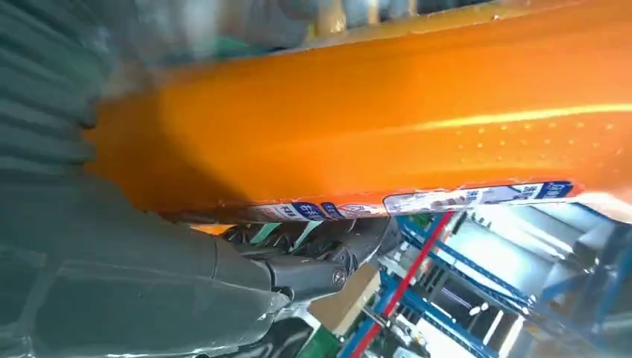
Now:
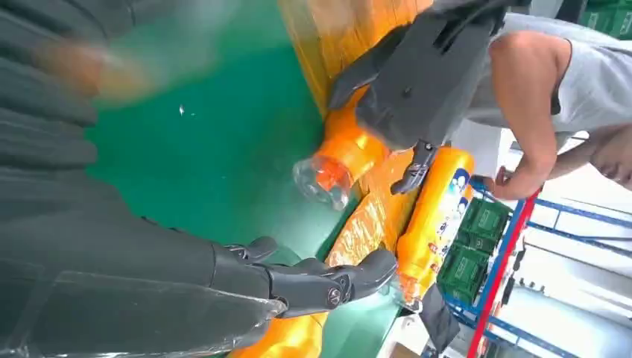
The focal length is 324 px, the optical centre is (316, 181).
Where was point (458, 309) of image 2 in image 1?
[410, 232]
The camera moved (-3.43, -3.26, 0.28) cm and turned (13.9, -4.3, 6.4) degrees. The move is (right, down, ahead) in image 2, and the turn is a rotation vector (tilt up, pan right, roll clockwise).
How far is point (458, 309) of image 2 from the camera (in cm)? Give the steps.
Match in image 1: (410, 232)
Lens distortion: small
Without the rotation = (410, 232) rotated by (-13.9, 4.3, -6.4) degrees = (455, 306)
Shift in x = 455 - 458 = -3 px, too small to triangulate
Depth by eye ≈ 272.0 cm
